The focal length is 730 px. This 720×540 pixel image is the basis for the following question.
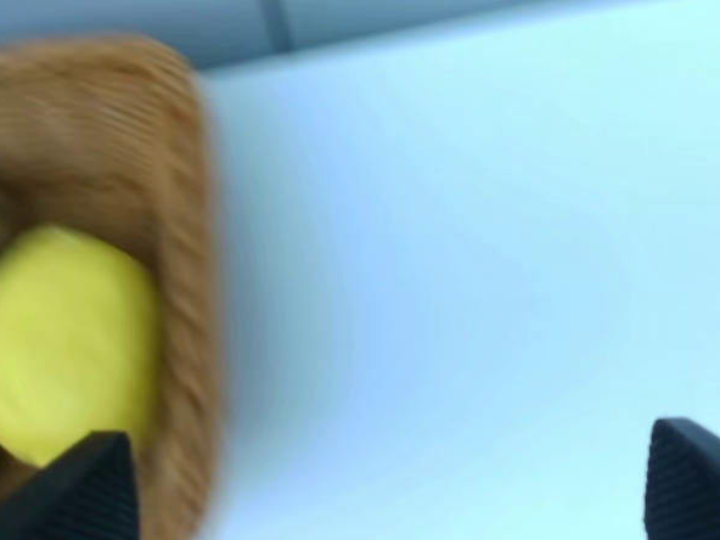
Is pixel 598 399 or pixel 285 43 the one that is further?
pixel 285 43

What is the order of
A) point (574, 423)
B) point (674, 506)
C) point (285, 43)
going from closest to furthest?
1. point (674, 506)
2. point (574, 423)
3. point (285, 43)

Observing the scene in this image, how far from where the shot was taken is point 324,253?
0.330m

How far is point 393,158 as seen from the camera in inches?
13.40

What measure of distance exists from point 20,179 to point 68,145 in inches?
1.31

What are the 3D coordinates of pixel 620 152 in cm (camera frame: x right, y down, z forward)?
(12.0, -5.4, 33.9)

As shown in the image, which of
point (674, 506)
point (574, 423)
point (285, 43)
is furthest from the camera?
point (285, 43)

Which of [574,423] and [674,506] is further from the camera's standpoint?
[574,423]

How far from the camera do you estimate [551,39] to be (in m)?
0.359

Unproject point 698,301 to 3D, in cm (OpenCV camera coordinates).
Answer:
(14.8, 1.4, 32.3)

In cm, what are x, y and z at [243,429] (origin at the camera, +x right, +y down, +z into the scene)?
(-5.0, 6.9, 31.7)

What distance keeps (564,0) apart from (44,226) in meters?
0.279

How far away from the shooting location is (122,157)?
0.325m

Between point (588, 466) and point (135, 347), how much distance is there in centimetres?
19.1

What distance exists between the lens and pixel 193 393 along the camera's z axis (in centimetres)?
26.7

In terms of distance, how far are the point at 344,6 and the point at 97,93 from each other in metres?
0.140

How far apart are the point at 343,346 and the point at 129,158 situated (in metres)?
0.125

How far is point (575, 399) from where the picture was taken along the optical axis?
1.030ft

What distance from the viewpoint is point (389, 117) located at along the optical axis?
34.5cm

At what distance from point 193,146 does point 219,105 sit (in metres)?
0.069

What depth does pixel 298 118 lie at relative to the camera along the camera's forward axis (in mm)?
347

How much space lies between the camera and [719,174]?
0.336 m

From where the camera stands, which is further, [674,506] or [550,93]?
[550,93]
